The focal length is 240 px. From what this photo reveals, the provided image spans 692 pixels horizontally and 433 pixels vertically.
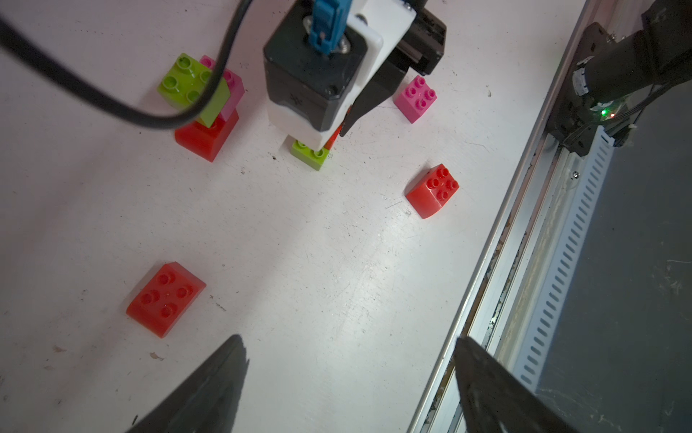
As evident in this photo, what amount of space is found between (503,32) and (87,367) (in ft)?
1.784

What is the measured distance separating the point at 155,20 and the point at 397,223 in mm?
285

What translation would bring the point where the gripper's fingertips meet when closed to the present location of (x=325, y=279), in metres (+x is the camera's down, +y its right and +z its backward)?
(0.008, -0.020, -0.137)

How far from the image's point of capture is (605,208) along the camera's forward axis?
337 mm

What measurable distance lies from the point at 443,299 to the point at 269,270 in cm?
18.6

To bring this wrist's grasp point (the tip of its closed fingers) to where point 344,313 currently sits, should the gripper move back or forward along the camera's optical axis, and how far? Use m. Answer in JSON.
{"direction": "forward", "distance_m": 0.138}

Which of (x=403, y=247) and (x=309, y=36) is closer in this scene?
(x=309, y=36)

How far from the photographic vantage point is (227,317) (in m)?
0.207

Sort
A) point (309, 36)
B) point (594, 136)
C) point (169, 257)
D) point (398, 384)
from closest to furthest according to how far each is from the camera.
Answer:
point (309, 36)
point (169, 257)
point (398, 384)
point (594, 136)

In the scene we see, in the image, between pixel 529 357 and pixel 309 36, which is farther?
pixel 529 357

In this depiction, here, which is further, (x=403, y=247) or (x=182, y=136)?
(x=403, y=247)

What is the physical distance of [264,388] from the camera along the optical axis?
8.23 inches

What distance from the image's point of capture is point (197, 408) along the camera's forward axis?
0.221 ft

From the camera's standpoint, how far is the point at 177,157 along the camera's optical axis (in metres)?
0.209

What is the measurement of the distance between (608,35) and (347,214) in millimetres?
479

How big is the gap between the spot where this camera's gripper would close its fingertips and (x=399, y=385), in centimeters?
19.0

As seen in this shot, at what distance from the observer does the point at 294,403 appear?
21.4 cm

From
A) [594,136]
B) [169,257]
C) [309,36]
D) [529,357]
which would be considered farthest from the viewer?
[594,136]

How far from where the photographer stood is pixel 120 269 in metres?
0.191

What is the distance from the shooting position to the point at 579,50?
1.151 ft

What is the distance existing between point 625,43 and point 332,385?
1.628ft

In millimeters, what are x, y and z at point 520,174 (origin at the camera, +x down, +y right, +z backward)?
(-47, 223, -309)

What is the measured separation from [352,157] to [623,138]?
1.397ft

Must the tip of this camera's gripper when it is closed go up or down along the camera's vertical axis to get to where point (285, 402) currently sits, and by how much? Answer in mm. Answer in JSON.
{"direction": "down", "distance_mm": 104}

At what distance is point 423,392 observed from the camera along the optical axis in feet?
0.810

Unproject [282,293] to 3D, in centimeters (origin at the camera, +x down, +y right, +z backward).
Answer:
(6.8, -5.8, -22.0)

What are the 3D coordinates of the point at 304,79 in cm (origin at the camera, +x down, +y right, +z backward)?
(-4.4, -1.5, -8.6)
